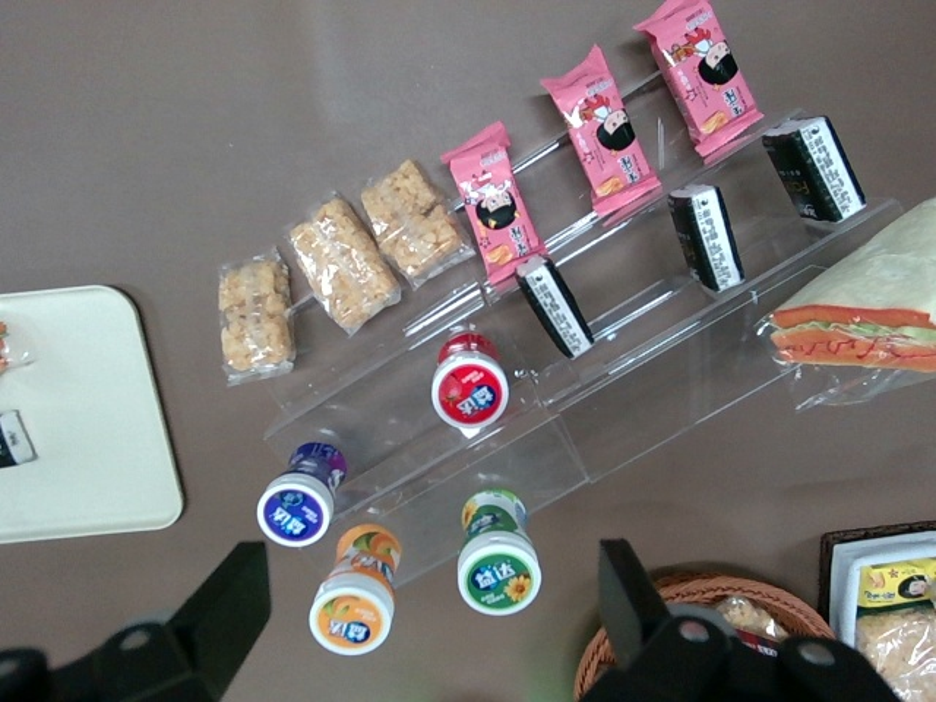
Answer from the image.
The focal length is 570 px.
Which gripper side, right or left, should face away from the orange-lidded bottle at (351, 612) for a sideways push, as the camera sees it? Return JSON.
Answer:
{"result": "right"}
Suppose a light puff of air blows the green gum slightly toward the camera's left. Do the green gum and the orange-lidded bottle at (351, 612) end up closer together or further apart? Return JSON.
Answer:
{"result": "closer together"}
